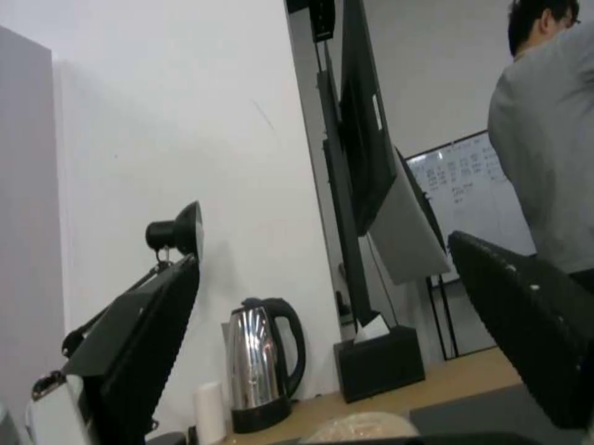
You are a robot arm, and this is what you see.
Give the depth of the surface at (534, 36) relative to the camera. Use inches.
The camera is 47.8 in from the surface at (534, 36).
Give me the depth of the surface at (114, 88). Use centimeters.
It's 104.4 cm away.
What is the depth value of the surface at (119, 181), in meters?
That's 1.000 m.
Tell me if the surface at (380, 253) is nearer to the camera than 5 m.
yep
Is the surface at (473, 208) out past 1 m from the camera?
yep
